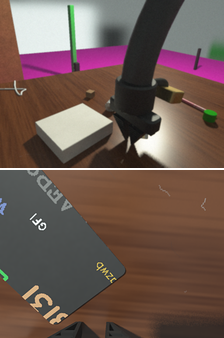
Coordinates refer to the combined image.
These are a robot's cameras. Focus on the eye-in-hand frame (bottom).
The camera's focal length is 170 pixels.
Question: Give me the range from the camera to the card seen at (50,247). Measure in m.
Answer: 0.082

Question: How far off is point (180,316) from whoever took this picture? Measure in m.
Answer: 0.092

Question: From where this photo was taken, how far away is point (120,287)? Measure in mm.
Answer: 88

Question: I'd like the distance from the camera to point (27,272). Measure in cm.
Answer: 8.7

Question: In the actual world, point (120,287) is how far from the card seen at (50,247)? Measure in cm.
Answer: 4.1

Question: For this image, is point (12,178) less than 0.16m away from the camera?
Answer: yep

